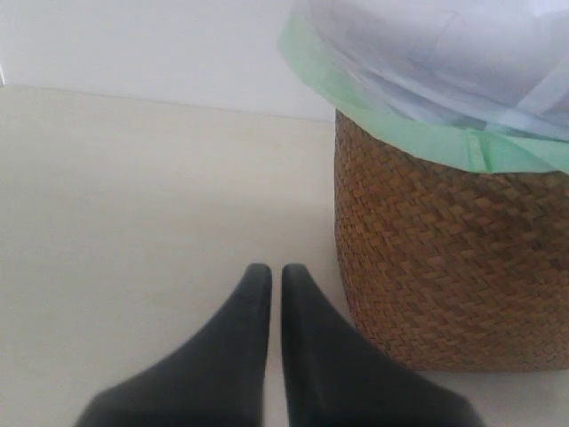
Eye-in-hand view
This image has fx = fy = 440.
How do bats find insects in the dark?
Many bats use echolocation, making calls and listening for the echoes.
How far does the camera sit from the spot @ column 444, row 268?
9.2 inches.
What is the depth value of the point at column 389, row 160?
9.1 inches.
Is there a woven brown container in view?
Yes, a woven brown container is on the right.
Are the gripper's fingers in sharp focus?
No, the dark gripper fingers look somewhat blurry.
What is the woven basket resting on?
The woven basket is resting on a pale, flat surface.
